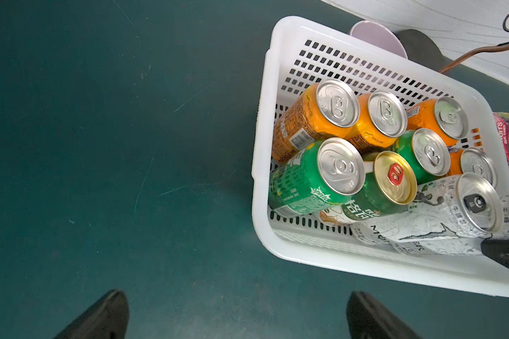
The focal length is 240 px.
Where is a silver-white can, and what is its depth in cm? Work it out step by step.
Pixel: (455, 208)
Endpoints: (432, 181), (435, 239)
Size in pixels = sqrt((435 - 432)**2 + (239 - 181)**2) = 58 px
Physical size ~ 5.5 cm
Distance from the camera = focal length * physical size / size in pixels = 240 * 5.5 / 58 = 22.8 cm
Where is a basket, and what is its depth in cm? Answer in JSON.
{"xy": [312, 52], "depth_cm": 31.0}
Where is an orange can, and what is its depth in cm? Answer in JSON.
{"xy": [441, 115], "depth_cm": 28.5}
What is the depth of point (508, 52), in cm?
52.1
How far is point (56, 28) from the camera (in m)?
0.308
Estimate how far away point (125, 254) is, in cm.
25.9
